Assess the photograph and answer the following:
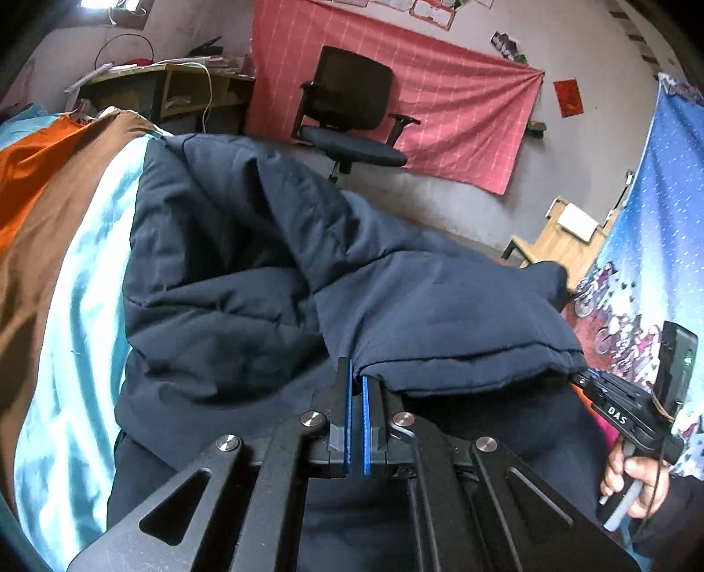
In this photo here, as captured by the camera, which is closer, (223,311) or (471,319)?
(471,319)

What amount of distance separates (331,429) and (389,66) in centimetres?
177.5

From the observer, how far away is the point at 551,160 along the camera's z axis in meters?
1.567

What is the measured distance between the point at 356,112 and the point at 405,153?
1.494ft

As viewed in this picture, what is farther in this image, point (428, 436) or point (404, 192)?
point (404, 192)

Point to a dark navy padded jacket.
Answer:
(247, 264)

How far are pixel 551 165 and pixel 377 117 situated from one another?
4.955ft

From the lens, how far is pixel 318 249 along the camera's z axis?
14.8 centimetres

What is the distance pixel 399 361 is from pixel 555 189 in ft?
8.324

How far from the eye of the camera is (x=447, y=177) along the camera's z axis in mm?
1696

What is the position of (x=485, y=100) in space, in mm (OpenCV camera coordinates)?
(882, -1323, 1308)

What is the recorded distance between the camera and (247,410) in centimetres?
13.3

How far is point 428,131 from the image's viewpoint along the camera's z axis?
1.466m

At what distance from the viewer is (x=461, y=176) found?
1.701 m

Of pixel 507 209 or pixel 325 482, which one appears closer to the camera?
pixel 325 482

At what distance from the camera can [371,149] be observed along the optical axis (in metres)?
1.105

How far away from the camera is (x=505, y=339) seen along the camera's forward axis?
102mm

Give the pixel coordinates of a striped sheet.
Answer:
(75, 282)

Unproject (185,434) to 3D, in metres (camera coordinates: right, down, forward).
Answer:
(-0.094, 0.076, 0.116)
